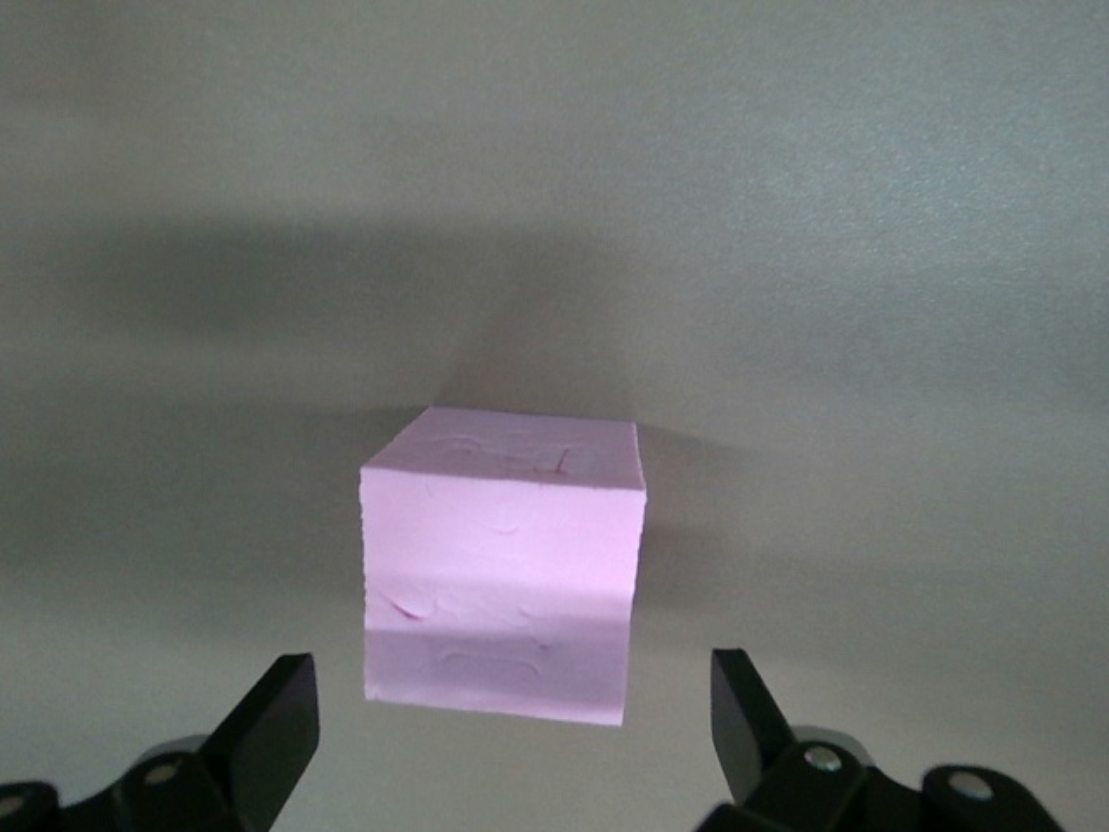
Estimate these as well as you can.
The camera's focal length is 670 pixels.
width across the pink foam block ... 0.062 meters
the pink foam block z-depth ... 0.149 meters
